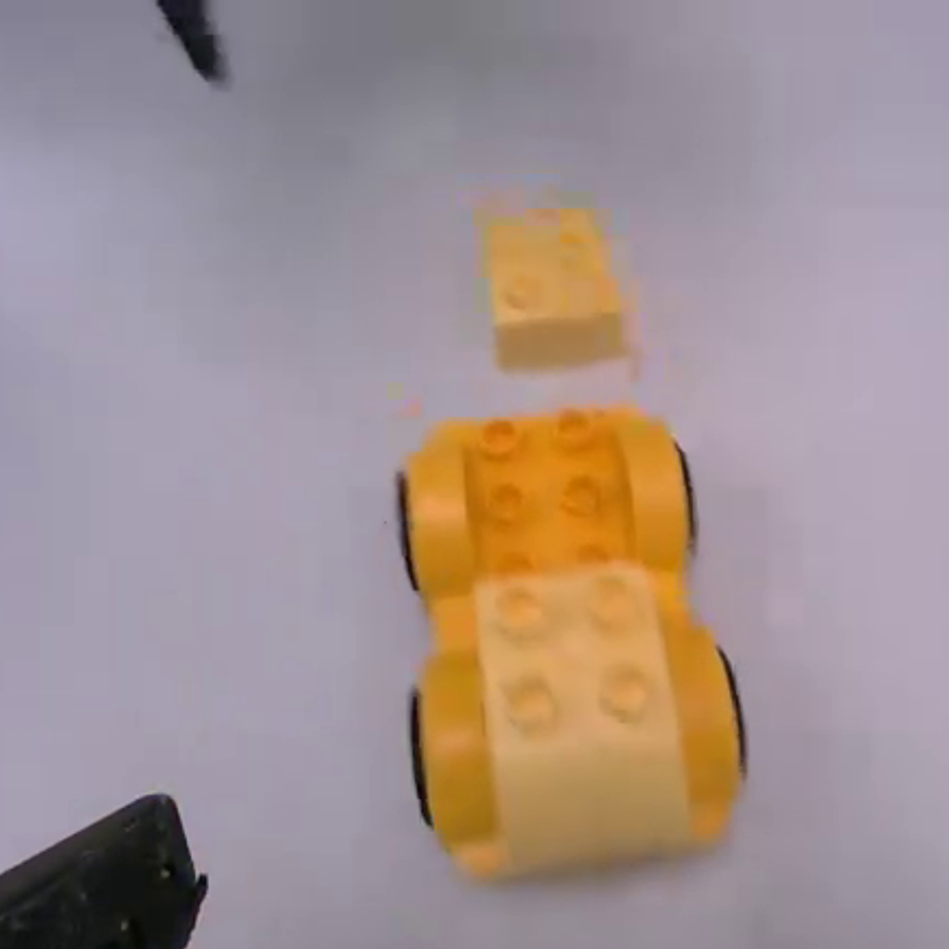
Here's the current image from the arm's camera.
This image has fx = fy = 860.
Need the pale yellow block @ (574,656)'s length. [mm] 50 mm
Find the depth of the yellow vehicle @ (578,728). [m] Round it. 0.14 m
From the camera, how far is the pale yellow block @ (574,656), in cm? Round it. 15 cm
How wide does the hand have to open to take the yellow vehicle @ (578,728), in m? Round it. 0.05 m
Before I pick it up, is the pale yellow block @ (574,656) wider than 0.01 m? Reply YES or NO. YES
